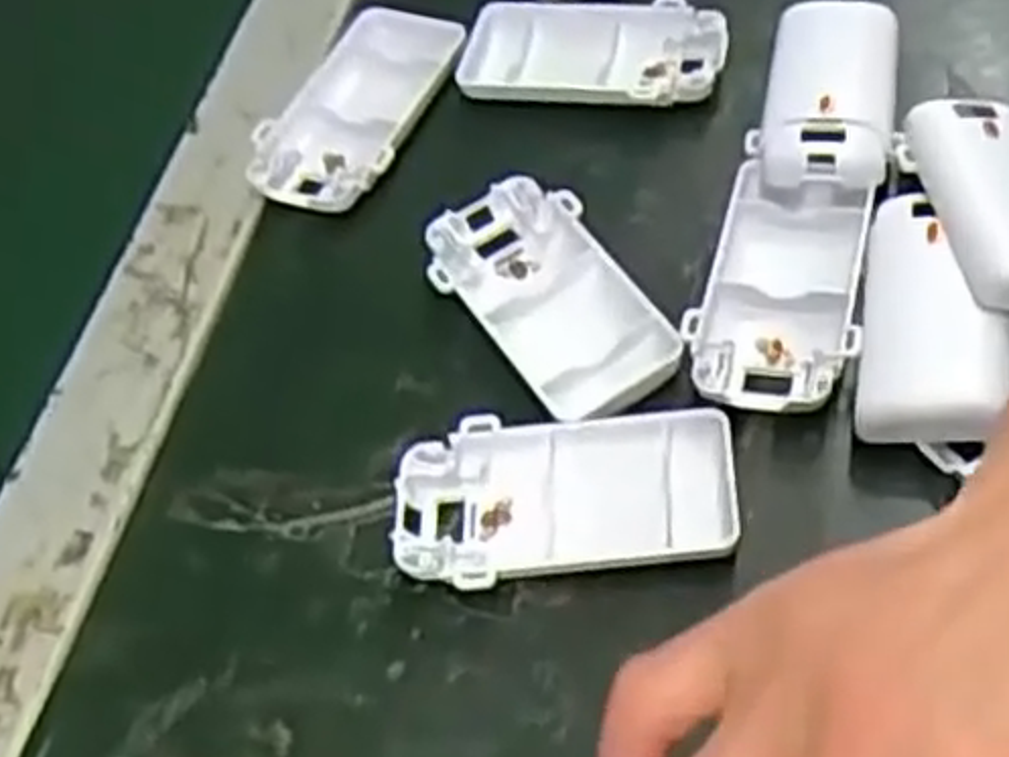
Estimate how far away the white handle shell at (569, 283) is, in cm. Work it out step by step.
Endpoints: (475, 201), (628, 407)
Physical size ≈ 8.0 cm
Apparent size = √((628 - 475)² + (407 - 201)²) = 257 px
Focal length ≈ 1350 px
Depth = focal length · physical size / apparent size = 1350 · 8.0 / 257 = 42.0 cm
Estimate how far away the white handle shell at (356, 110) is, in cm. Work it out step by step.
Endpoints: (438, 18), (274, 201)
Physical size ≈ 8.8 cm
Apparent size = √((438 - 274)² + (201 - 18)²) = 246 px
Depth = focal length · physical size / apparent size = 1350 · 8.8 / 246 = 48.3 cm
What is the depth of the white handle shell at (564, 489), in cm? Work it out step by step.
Endpoints: (393, 519), (736, 471)
Physical size ≈ 9.8 cm
Apparent size = √((736 - 393)² + (519 - 471)²) = 346 px
Depth = focal length · physical size / apparent size = 1350 · 9.8 / 346 = 38.2 cm
